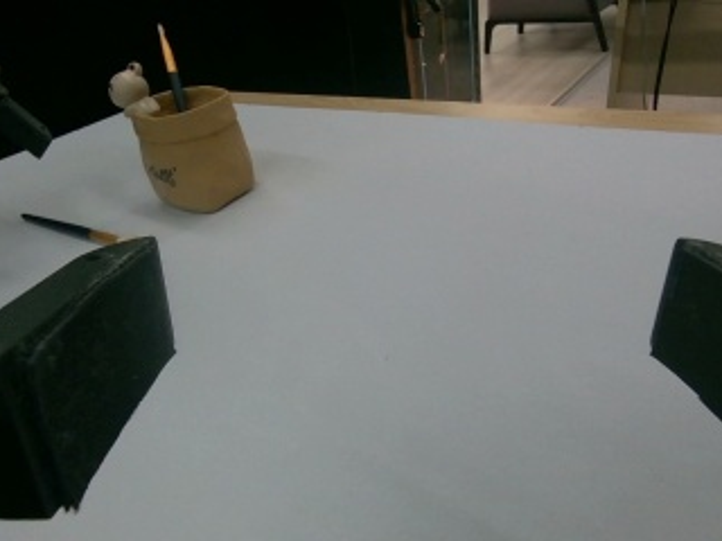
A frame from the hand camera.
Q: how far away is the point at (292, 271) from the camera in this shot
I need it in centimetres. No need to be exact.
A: ~29 centimetres.
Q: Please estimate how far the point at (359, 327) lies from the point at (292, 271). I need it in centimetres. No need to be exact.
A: ~7 centimetres.
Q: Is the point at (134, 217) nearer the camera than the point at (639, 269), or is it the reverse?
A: The point at (639, 269).
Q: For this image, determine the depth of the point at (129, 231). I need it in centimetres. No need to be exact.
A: ~38 centimetres.
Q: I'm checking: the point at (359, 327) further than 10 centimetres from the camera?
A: Yes.
